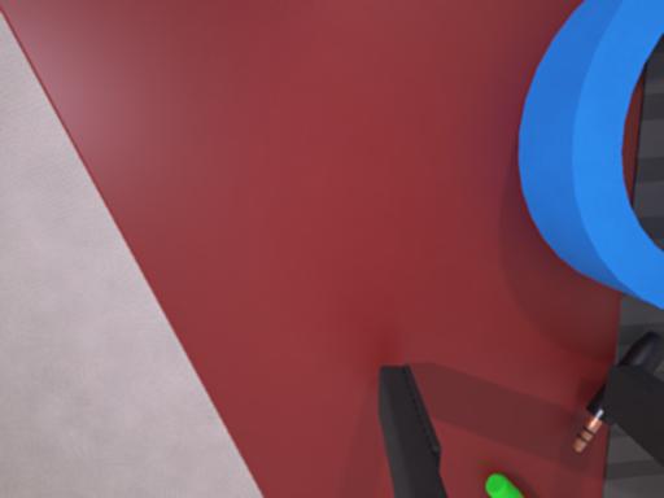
Input: What's the depth to pixel [502, 333]? (in metres) Reply in plain English.
Output: Measured from the camera, pixel [502, 333] is 0.127 m away.
Input: Which one's further back, the plug at pixel [636, 355] or pixel [77, 267]? Reply in plain English.
Output: Of the plug at pixel [636, 355] and pixel [77, 267], the camera is farther from pixel [77, 267].
Input: Could you estimate how far pixel [275, 40] is from the camera? (in metres) Reply in plain English.
Output: In camera coordinates, pixel [275, 40] has a depth of 0.104 m.
Input: Pixel [225, 177] and pixel [147, 384]: which one is nearer to the camera? Reply in plain English.
Output: The nearer to the camera, of pixel [225, 177] and pixel [147, 384], is pixel [225, 177].
Input: How far is pixel [546, 250] from where the picture was taken? (in metres) Reply in plain English.
Output: From the viewpoint of this photo, pixel [546, 250] is 0.121 m away.
